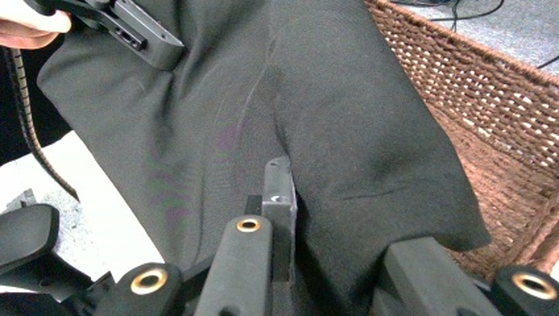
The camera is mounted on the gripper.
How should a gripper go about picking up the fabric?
It should pinch a fold or an edge of the fabric firmly and lift slowly, keeping it from snagging on the woven item beside it.
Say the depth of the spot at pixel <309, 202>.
The camera is 8.0 cm from the spot at pixel <309, 202>.
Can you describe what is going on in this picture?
A piece of dark grey fabric is spread across the middle of the view, with a gripper's fingers over its lower part and another gripper-like device held by a hand at the upper left. A brown woven basket or similar item sits on the right. Parts of a pale, speckled surface and a white area show around the edges.
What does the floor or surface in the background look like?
It is light grey and speckled, with some dark cables lying on it at the upper right.
